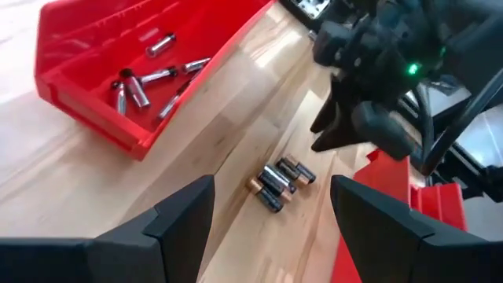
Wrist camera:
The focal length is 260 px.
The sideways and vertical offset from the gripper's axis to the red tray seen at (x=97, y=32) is 6 inches to the left and 3 inches up.
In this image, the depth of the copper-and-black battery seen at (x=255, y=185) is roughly 11 inches.
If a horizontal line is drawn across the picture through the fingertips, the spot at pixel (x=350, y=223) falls below it.
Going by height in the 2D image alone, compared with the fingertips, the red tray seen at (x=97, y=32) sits higher.
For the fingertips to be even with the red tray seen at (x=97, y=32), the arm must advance 5 inches.
